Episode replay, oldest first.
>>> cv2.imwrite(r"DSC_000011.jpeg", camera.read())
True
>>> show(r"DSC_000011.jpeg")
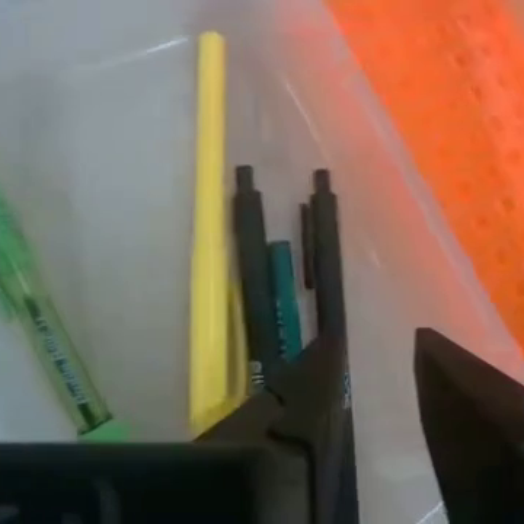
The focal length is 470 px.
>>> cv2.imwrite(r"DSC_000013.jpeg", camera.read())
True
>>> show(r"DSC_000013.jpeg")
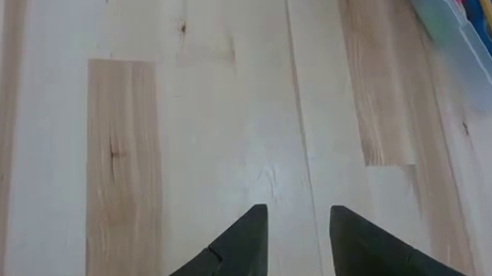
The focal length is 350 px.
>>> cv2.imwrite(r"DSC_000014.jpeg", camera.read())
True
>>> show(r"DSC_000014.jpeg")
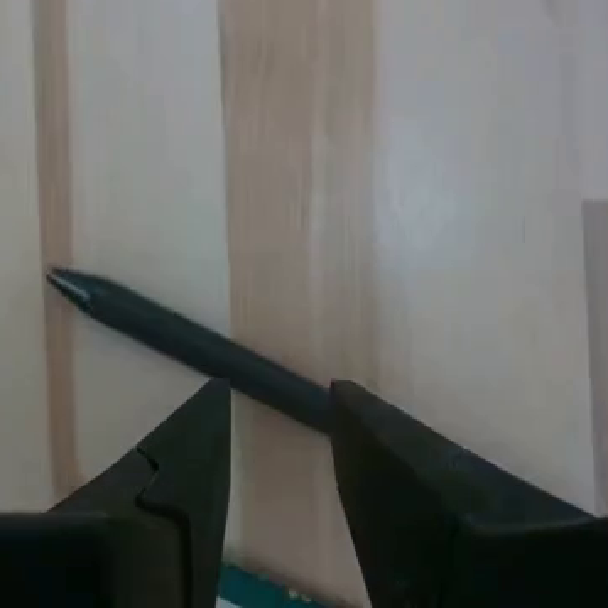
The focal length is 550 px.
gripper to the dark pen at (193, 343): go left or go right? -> Left.
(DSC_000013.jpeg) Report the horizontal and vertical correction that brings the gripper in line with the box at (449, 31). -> 135 mm to the right and 55 mm up.
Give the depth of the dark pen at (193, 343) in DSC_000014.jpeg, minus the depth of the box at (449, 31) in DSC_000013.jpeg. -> -148 mm.
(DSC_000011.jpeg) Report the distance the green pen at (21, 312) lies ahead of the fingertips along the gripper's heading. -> About 26 mm.
